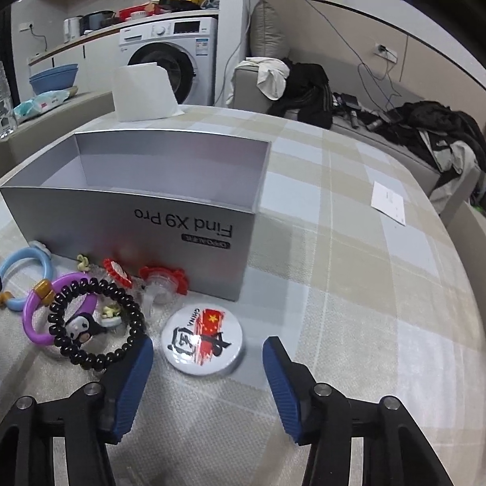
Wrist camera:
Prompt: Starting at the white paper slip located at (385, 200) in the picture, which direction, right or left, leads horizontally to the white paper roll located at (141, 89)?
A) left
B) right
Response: A)

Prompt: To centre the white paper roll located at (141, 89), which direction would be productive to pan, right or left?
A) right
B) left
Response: B)

